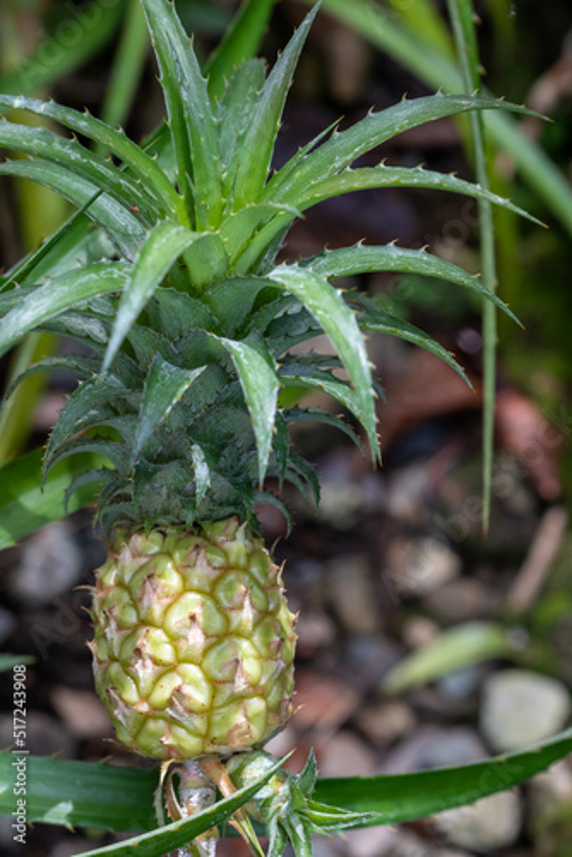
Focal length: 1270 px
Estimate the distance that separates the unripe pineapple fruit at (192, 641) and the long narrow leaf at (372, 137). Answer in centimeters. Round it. 22 cm
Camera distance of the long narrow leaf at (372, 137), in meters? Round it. 0.51 m
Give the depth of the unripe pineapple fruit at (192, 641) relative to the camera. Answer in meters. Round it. 0.53 m
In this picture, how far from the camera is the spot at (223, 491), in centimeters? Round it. 55 cm
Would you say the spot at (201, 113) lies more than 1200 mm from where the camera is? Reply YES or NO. NO
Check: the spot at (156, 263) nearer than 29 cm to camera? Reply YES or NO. NO
